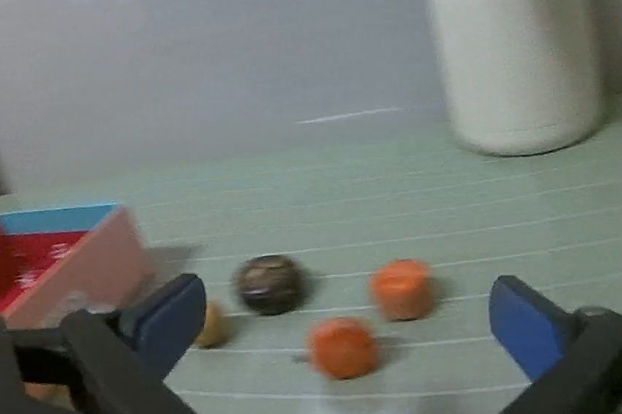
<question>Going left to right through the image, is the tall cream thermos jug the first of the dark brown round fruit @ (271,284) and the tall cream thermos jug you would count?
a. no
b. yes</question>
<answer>a.</answer>
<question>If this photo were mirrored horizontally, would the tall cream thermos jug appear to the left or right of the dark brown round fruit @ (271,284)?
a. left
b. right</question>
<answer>a.</answer>
